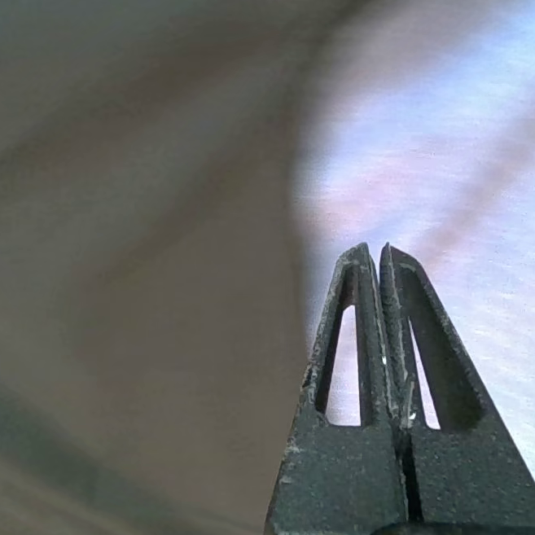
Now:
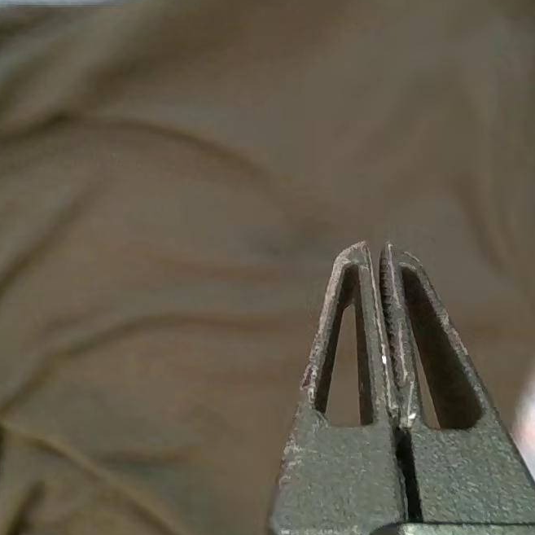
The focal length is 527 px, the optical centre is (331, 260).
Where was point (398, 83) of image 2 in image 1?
out of view
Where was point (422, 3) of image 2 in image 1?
out of view
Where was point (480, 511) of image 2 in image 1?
on the gripper
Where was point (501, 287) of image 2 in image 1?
out of view
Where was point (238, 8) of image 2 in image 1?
out of view
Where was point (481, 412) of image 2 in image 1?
on the gripper
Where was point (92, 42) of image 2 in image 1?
out of view
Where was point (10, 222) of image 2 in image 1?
out of view
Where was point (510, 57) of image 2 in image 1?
out of view
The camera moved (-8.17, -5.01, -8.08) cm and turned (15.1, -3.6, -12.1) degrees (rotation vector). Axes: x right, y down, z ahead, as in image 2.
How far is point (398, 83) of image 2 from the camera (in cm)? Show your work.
Match in image 1: out of view, so can't triangulate
Depth ≈ 25.2 cm
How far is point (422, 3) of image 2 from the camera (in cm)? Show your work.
Match in image 1: out of view, so can't triangulate
Depth ≈ 24.4 cm
